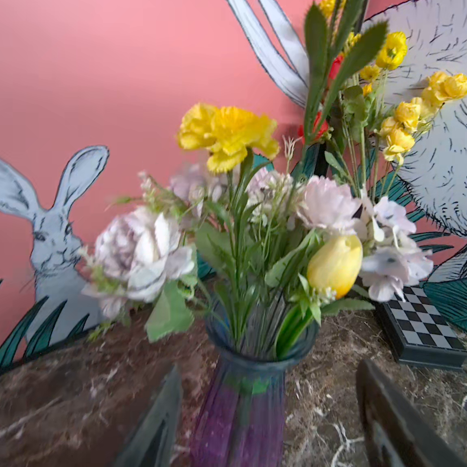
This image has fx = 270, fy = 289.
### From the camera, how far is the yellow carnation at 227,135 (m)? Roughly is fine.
0.17 metres, roughly.

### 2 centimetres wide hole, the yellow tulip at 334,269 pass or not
no

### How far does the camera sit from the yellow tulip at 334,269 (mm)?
Estimated at 181 millimetres.

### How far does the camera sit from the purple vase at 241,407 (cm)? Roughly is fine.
25 centimetres from the camera.

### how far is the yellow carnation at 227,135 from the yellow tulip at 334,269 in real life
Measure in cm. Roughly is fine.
That's roughly 11 centimetres.

